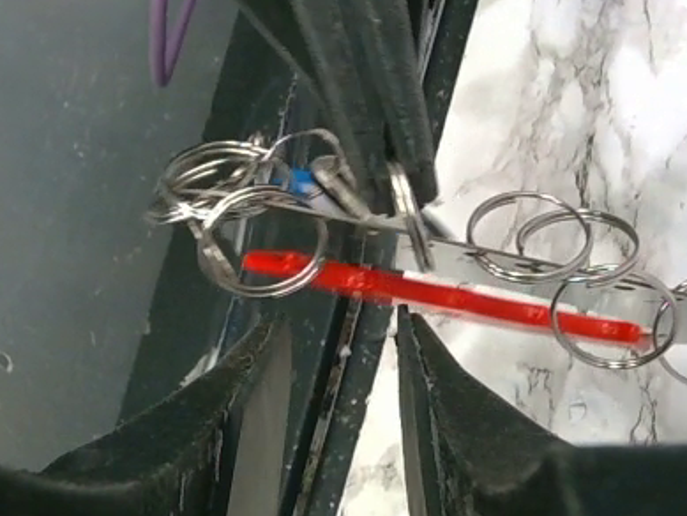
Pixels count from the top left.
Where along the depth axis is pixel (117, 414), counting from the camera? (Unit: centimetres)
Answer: 38.4 cm.
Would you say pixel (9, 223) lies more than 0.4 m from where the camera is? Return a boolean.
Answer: True
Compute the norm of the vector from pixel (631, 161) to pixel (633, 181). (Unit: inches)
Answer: 0.3 in.
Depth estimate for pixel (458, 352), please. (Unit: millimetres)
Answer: 271 mm.
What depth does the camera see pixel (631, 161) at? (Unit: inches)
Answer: 9.7 in.
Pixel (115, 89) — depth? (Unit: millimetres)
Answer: 463 mm.
